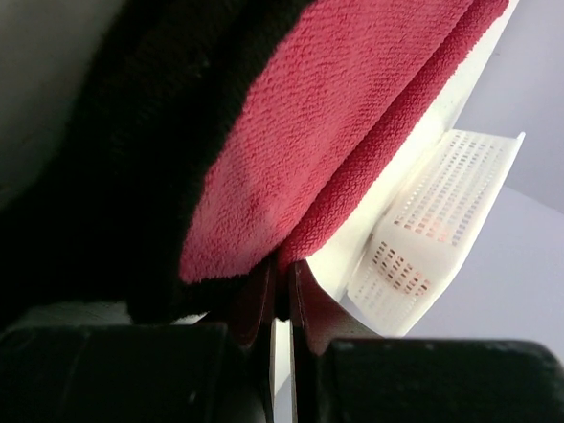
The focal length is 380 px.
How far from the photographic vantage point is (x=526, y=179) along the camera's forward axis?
757mm

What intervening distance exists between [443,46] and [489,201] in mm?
389

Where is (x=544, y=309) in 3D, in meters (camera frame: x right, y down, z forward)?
(0.490, 0.183, 0.688)

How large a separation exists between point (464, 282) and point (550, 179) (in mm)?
261

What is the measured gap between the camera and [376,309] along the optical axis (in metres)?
0.552

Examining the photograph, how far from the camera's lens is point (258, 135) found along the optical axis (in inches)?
3.12

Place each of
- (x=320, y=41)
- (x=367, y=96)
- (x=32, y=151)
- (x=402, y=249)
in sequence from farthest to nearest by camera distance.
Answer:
1. (x=402, y=249)
2. (x=367, y=96)
3. (x=320, y=41)
4. (x=32, y=151)

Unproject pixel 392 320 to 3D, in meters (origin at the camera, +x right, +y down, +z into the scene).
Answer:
(0.155, 0.153, 0.524)

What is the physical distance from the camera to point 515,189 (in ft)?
2.606

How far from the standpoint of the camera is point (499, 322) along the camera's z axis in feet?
2.234

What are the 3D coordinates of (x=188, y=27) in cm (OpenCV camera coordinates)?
(-1.3, -2.5, 5.2)

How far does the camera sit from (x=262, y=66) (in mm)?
64

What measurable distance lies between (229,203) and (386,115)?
7.8cm

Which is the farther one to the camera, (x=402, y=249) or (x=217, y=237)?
(x=402, y=249)

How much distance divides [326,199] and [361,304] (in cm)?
48.7

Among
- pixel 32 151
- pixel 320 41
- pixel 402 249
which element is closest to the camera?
pixel 32 151

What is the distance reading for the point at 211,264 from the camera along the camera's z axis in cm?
9.1

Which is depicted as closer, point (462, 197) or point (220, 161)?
point (220, 161)

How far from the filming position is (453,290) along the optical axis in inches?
28.07

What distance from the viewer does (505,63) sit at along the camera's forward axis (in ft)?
2.021

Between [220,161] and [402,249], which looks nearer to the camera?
[220,161]

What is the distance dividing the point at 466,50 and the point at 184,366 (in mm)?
151

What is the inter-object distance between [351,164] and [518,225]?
2.598ft
